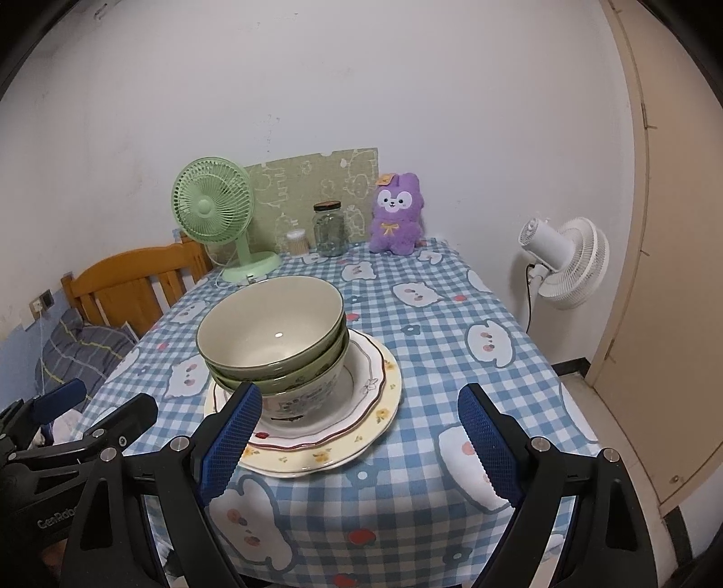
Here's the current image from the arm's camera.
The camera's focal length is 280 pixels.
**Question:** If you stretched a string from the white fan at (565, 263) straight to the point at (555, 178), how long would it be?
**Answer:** Around 32.6 cm.

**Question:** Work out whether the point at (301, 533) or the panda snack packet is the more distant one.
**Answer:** I can't spot any panda snack packet.

